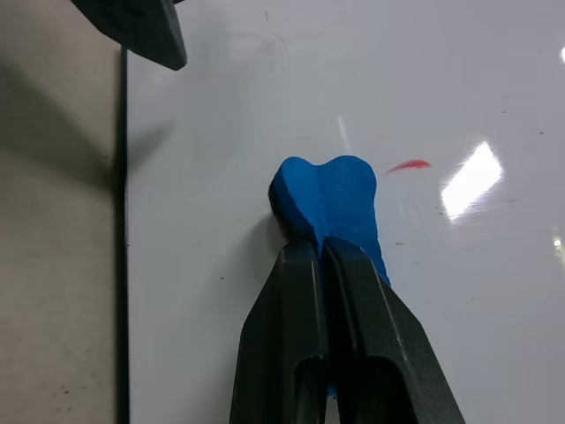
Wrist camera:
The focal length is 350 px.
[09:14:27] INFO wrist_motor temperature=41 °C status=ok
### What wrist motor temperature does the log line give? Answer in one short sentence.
The log gives a wrist motor temperature of 41 °C.

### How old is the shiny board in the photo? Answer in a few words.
Can't tell from the photo.

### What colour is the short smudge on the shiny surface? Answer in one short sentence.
The smudge is red.

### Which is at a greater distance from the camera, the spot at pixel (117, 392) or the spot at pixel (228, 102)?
the spot at pixel (228, 102)

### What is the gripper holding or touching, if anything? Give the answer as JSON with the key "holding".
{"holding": "a soft blue object, like a cloth or eraser"}

